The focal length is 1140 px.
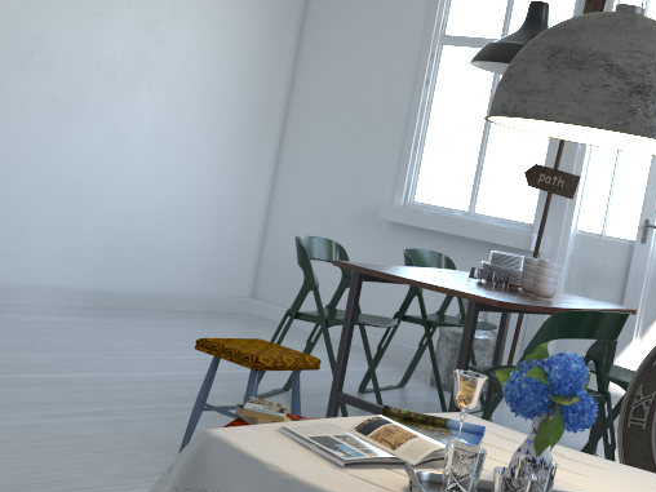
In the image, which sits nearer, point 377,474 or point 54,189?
point 377,474

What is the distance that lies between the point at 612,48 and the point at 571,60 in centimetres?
9

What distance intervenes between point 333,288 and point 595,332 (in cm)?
477

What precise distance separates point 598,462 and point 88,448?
2612 millimetres

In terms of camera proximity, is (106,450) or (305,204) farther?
(305,204)

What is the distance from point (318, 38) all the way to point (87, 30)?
90.9 inches

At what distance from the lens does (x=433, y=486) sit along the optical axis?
2647mm

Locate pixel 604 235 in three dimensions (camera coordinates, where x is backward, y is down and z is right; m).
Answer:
(-8.27, -0.07, 2.02)

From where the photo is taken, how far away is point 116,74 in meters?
8.97

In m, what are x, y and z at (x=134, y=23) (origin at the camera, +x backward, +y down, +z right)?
(-9.01, -1.74, -1.51)

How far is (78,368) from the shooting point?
6759mm

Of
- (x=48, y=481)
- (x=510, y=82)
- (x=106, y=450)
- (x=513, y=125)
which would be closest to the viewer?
(x=510, y=82)

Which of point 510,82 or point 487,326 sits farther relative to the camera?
point 487,326

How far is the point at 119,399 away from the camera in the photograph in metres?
6.16

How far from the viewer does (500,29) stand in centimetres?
901

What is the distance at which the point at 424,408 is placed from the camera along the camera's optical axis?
7.41m

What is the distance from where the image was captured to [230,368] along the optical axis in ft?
24.9

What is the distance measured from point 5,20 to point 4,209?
1.37 metres

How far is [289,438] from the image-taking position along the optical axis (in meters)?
2.89

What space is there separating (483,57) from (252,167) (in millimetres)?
4343

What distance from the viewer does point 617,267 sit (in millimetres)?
8173

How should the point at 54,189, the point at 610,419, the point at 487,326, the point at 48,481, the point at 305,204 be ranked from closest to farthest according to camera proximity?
1. the point at 48,481
2. the point at 610,419
3. the point at 487,326
4. the point at 54,189
5. the point at 305,204

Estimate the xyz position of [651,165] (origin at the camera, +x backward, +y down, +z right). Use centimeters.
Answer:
(-799, -57, 229)
